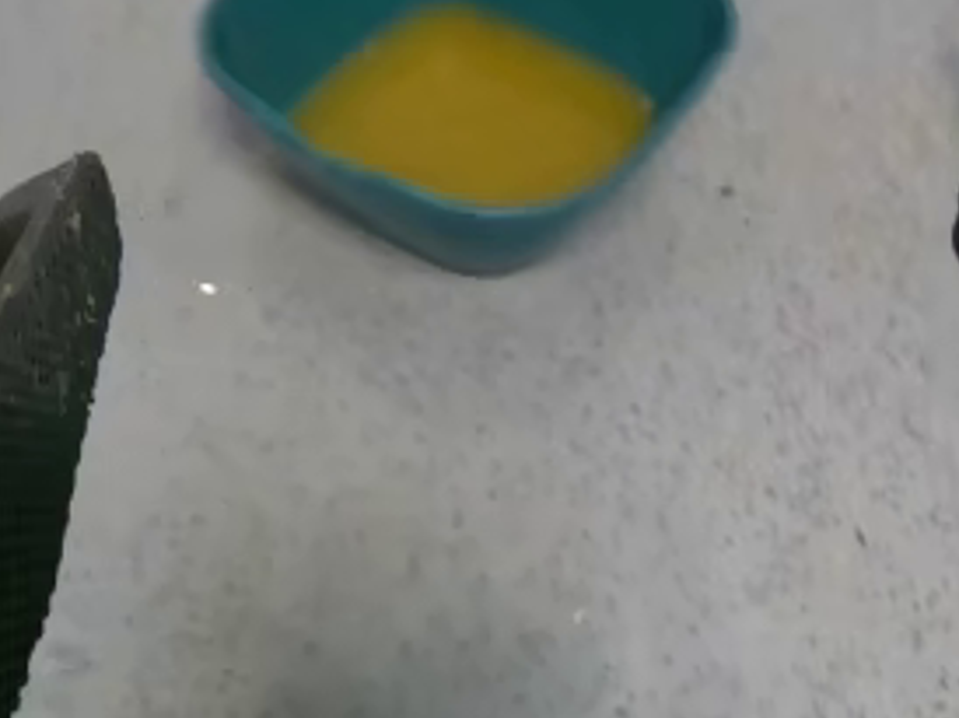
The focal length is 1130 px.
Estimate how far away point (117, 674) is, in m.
0.40
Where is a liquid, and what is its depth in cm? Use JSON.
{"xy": [463, 106], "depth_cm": 58.6}
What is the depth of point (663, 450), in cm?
46.5
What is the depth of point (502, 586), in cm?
42.7
